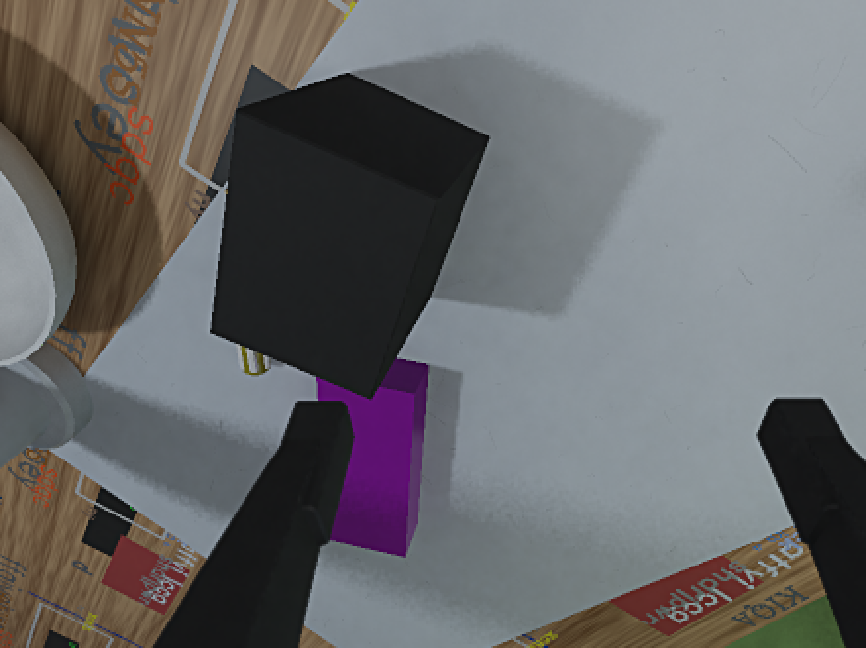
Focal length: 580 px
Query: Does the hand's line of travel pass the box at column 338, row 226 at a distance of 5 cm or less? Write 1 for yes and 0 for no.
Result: 0
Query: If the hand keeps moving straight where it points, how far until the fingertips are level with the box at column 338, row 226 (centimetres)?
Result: 8.8
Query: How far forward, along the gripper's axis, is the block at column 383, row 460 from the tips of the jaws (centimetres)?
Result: 12.5
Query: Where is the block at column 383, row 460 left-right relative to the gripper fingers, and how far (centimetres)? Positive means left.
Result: 7.8
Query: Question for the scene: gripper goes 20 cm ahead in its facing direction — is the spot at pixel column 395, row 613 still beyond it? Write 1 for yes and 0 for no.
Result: 0
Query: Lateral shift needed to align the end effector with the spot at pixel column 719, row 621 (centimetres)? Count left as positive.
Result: -14.2
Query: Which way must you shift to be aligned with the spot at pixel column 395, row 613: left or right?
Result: left
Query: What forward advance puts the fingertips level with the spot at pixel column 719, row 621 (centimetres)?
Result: 9.6
